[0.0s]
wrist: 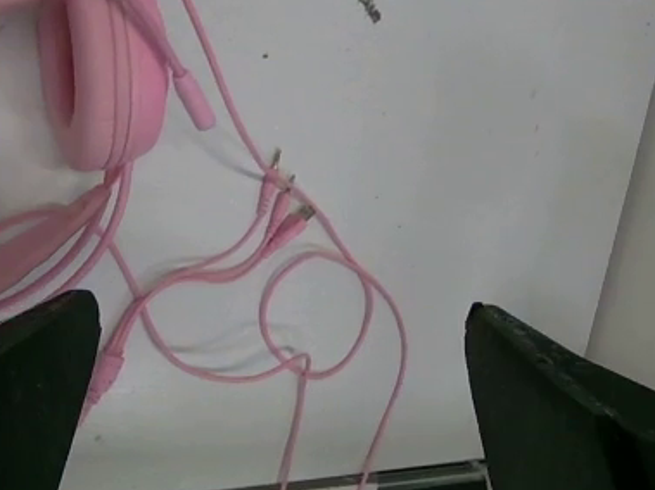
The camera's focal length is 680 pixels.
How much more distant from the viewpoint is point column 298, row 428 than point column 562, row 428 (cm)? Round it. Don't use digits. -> Forty-six centimetres
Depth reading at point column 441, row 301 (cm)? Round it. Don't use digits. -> Sixty-six centimetres
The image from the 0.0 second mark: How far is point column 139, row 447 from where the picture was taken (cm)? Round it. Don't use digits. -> Forty-five centimetres
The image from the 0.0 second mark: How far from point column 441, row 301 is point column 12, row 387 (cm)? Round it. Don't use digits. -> Fifty-eight centimetres
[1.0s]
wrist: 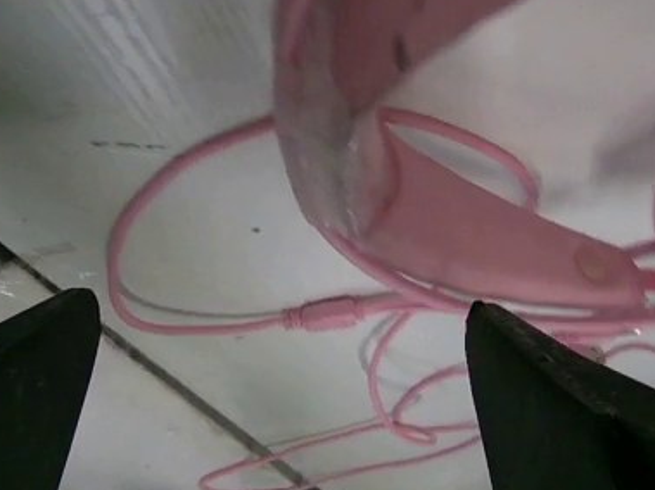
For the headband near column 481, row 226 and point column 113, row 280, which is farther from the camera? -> Point column 113, row 280
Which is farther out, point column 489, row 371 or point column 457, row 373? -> Point column 457, row 373
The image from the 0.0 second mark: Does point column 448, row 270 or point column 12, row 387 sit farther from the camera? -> Point column 448, row 270
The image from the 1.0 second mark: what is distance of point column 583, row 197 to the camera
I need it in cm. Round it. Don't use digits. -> Twenty-seven centimetres
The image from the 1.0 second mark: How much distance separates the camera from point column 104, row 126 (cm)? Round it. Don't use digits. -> Nineteen centimetres
